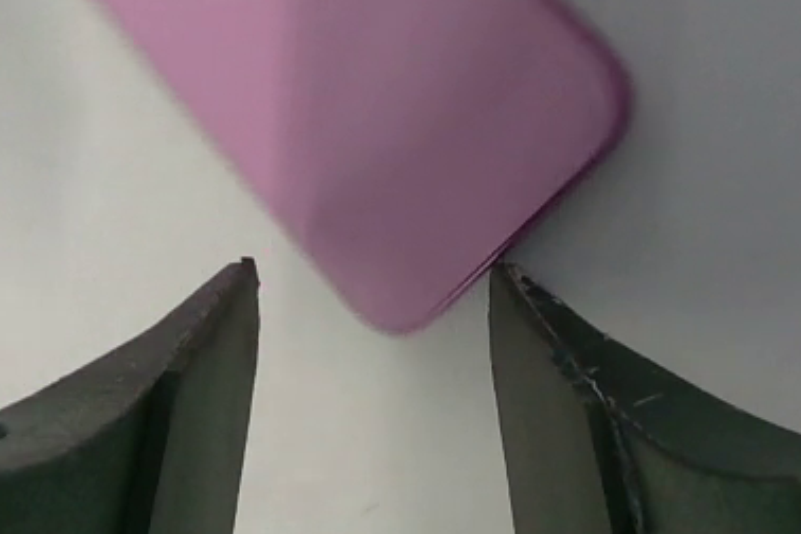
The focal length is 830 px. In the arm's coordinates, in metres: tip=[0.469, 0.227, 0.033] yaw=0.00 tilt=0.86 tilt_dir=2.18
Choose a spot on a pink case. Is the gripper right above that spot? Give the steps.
Pink case: pixel (405, 94)
Going straight down, the gripper lands at: (403, 264)
Gap right in the image ≈ 0.003 m
Gap up in the image ≈ 0.033 m
Image right, in the arm's axes = (cos(yaw), sin(yaw)) = (cos(0.00), sin(0.00)) = (1.000, 0.000)
Image up, in the arm's axes = (-sin(yaw), cos(yaw)) = (0.000, 1.000)
Move = gap right * image right + gap up * image up = 0.003 * (1.000, 0.000) + 0.033 * (0.000, 1.000) = (0.003, 0.033) m
New position = tip + move = (0.469, 0.227) + (0.003, 0.033) = (0.472, 0.260) m
Distance to move = sqrt(0.003^2 + 0.033^2) = 0.033 m
Lined up (within 0.02 m)? 0.033 >= 0.02, so no
